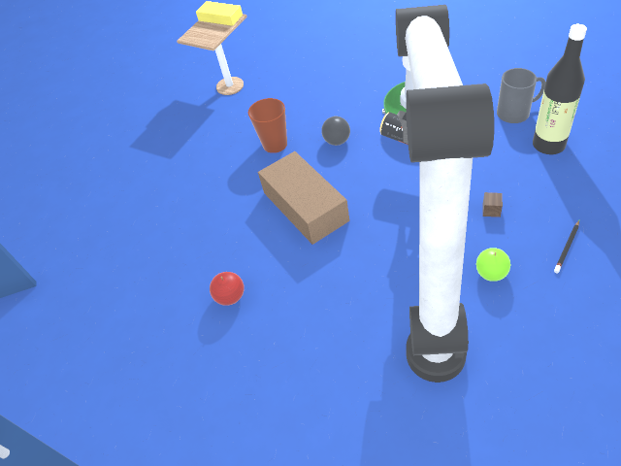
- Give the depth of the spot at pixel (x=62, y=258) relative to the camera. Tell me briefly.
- From the viewpoint of this photo, the spot at pixel (x=62, y=258) is 127.7 centimetres away.
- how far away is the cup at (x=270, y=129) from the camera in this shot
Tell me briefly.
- The cup at (x=270, y=129) appears at a camera distance of 132.7 centimetres.
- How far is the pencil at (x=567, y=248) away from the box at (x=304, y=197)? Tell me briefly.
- The distance separating the pencil at (x=567, y=248) and the box at (x=304, y=197) is roughly 54.7 centimetres.
